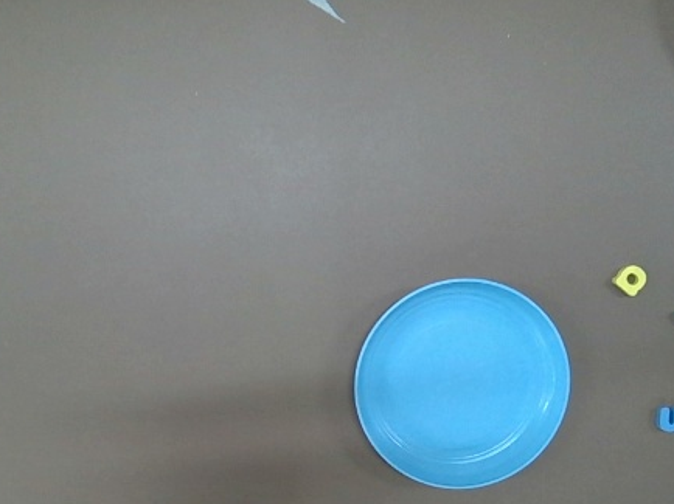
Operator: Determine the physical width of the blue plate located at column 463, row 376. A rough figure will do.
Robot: I'd estimate 20 cm.
